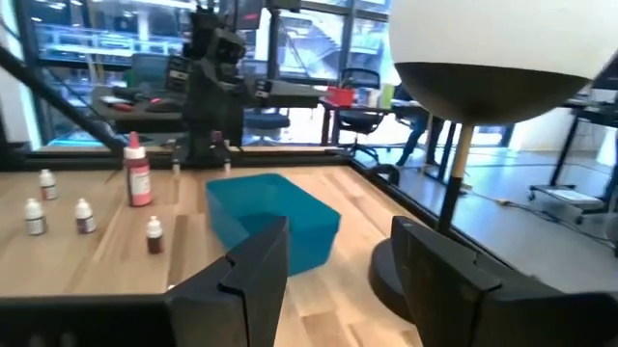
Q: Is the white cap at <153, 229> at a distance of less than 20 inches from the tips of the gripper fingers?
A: Yes
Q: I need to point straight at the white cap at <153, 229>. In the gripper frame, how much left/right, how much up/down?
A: Left 8.3 inches; down 5.7 inches
